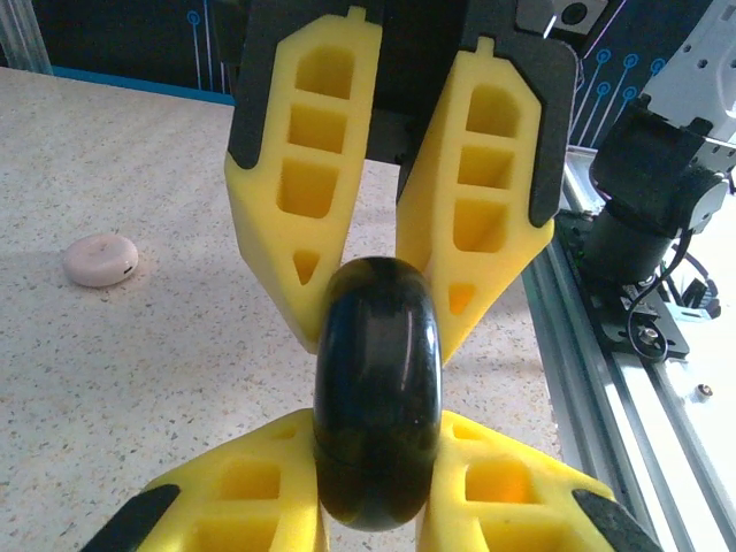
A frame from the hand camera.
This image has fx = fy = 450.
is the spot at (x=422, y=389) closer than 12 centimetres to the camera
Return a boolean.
True

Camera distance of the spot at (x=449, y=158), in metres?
0.087 metres

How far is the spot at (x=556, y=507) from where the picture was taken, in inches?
2.2 inches

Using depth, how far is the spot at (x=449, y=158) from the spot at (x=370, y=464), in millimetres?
57 millimetres

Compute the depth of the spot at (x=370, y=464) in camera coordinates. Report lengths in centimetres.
6.2 centimetres

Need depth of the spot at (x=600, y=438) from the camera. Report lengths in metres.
0.292 metres

